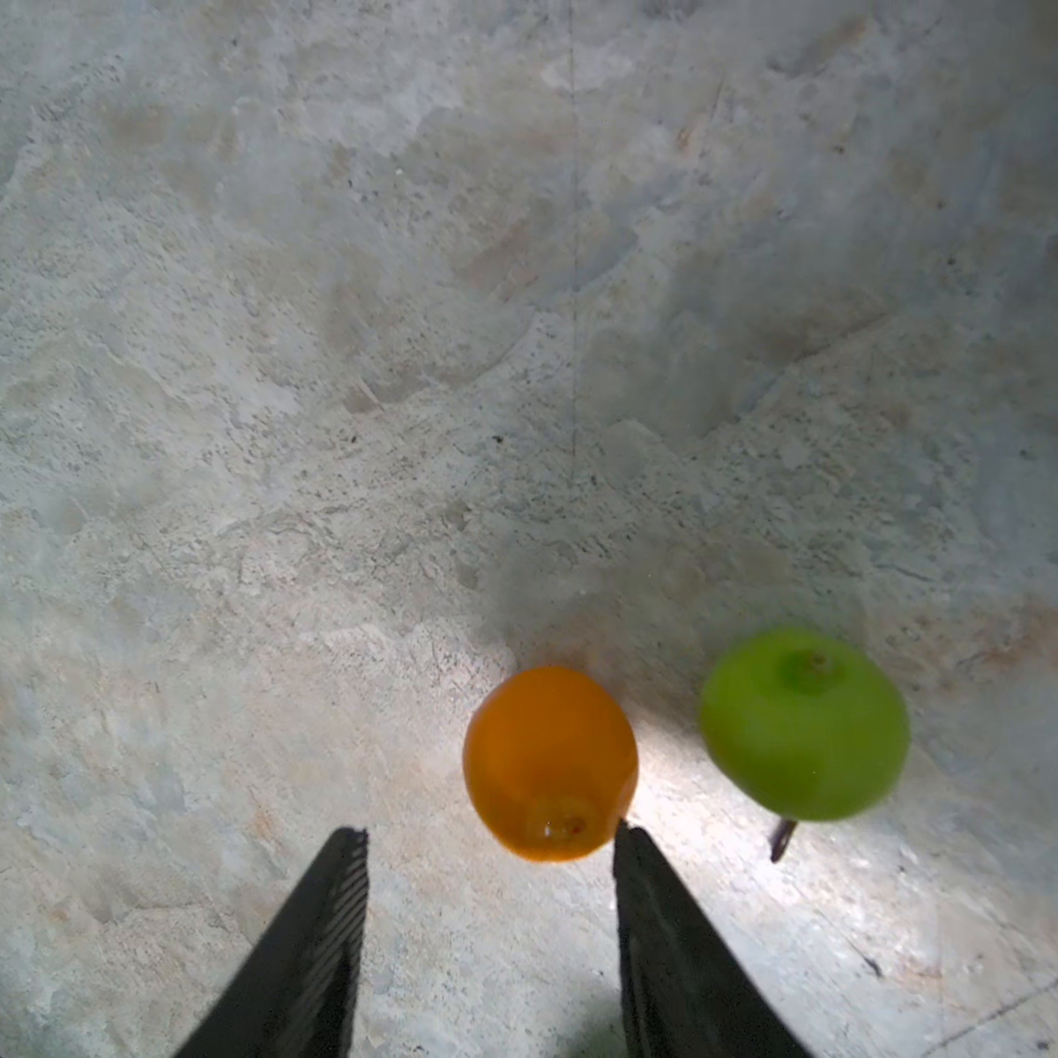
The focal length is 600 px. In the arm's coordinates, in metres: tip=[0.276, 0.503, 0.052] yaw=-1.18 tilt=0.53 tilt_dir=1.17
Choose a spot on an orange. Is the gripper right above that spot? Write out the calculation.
Orange: pixel (550, 760)
Spot straight below the gripper: (503, 820)
Error right in the picture ≈ 0.009 m
Error up in the picture ≈ 0.010 m
Picture right, in the arm's axes = (cos(yaw), sin(yaw)) = (cos(-1.18), sin(-1.18)) = (0.381, -0.925)
Picture up, in the arm's axes = (-sin(yaw), cos(yaw)) = (0.925, 0.381)
Move = error right × picture right + error up × picture up = 0.009 × (0.381, -0.925) + 0.010 × (0.925, 0.381) = (0.013, -0.005) m
New position = tip + move = (0.276, 0.503) + (0.013, -0.005) = (0.289, 0.498) m
Distance to move = √(0.013² + (-0.005)²) = 0.014 m
Lined up (within 0.02 m)? 0.014 < 0.02, so yes
